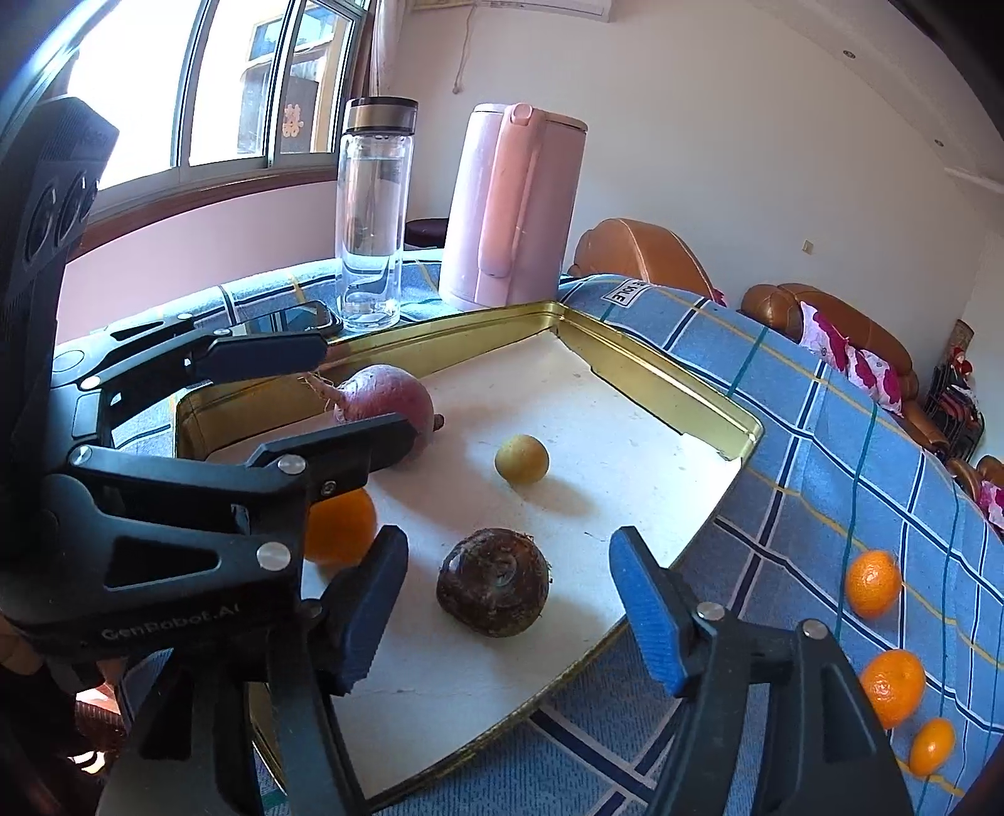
The actual distance between the dark brown round fruit at (x=493, y=582) and the yellow-green round fruit at (x=521, y=460) is close to 2.9 inches.
For the yellow-green round fruit at (x=521, y=460), the width is 1.0 inches.
The depth of the yellow-green round fruit at (x=521, y=460) is 7.4 inches.
